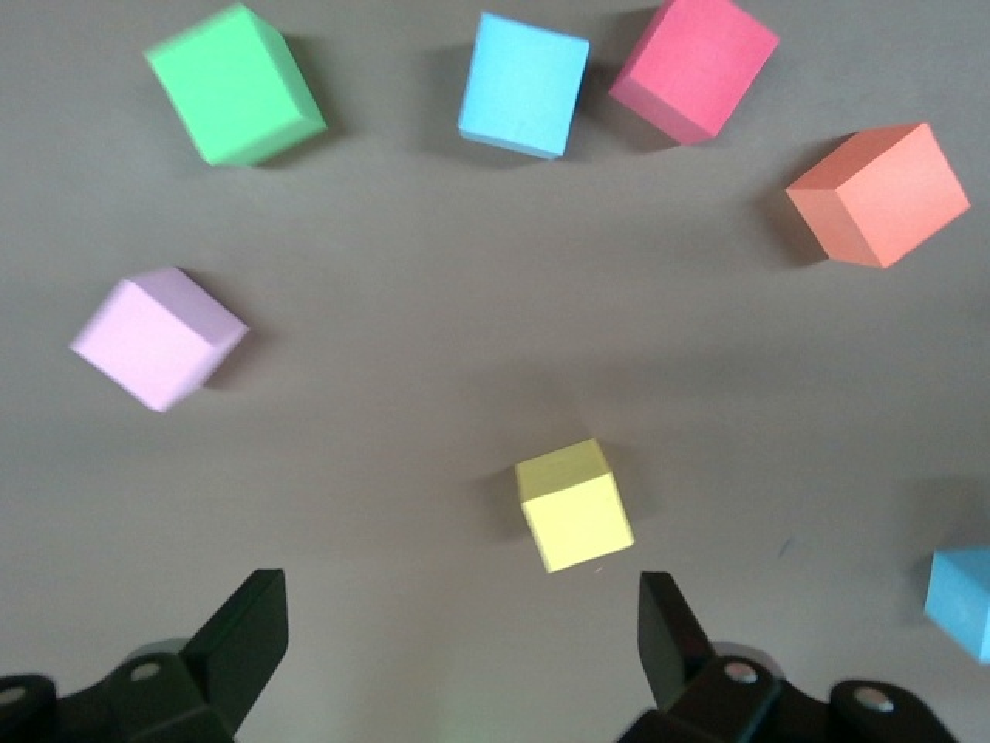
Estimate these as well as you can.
Measured from the gripper's fingertips, the closer of the pink cube near (160,333) and the orange block near (885,192) is the pink cube.
Direction to move the gripper sideways, away from the blue block near (528,68): left.
To reach the blue block near (528,68), the green block near (228,73) would have to move horizontally in the image, toward the right.
The blue block near (528,68) is the target; the vertical direction the orange block near (885,192) needs to travel in the image is up.
